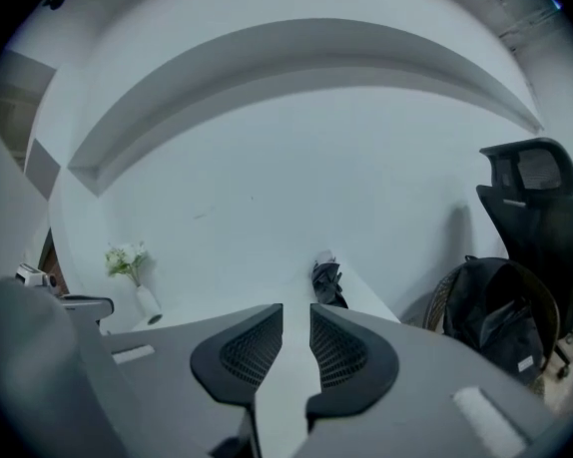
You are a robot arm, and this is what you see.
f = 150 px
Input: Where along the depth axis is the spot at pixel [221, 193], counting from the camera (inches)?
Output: 16.6 inches
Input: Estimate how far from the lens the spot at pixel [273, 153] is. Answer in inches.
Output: 15.8 inches
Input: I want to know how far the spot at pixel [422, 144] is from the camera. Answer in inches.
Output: 14.6 inches
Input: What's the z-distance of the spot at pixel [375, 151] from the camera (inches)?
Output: 15.2 inches
